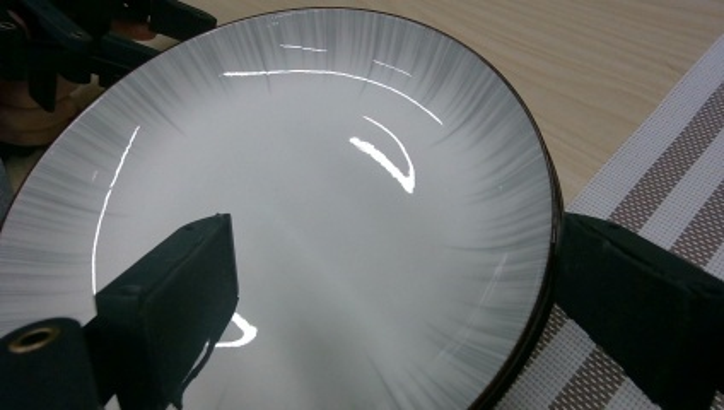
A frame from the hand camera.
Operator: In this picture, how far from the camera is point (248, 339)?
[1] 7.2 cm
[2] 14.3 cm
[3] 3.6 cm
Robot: [2]
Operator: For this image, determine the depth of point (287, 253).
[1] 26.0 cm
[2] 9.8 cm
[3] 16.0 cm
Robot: [3]
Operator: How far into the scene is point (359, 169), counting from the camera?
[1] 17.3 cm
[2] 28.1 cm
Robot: [1]
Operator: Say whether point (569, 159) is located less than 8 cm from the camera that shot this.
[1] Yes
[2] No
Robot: [2]
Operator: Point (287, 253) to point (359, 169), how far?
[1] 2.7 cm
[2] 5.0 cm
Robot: [2]
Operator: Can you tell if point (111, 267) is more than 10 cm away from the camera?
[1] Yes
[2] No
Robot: [1]
